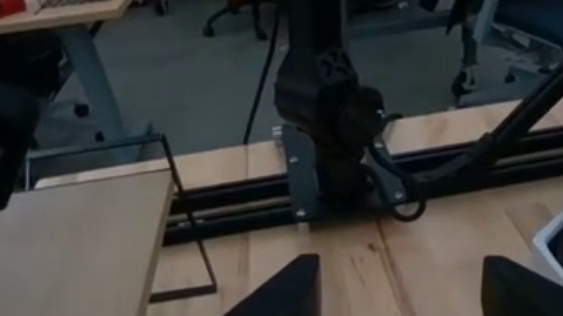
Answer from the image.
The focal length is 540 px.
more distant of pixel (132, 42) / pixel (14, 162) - Pixel (132, 42).
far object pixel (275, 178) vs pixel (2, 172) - Pixel (275, 178).
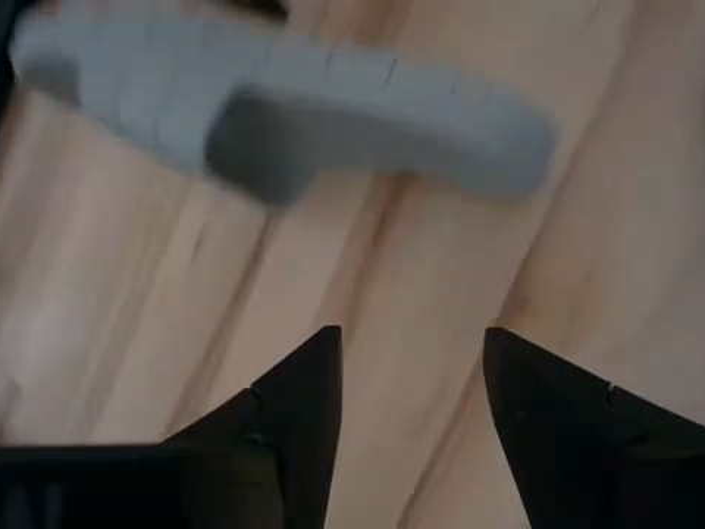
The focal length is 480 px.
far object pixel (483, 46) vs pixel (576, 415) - Pixel (483, 46).
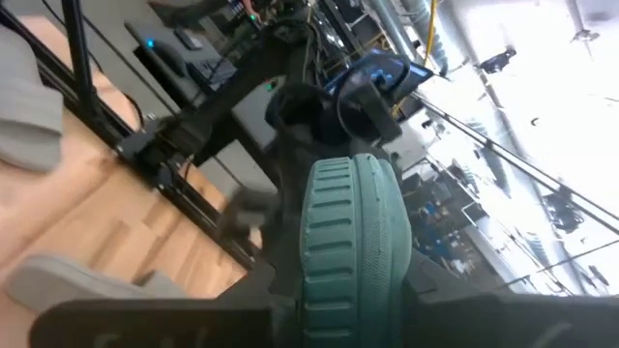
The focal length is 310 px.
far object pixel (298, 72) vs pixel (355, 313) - Pixel (298, 72).
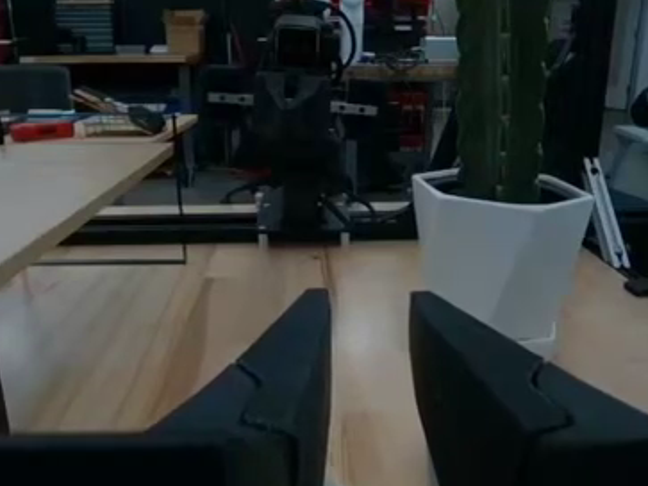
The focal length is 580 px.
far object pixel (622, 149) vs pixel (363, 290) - Pixel (622, 149).
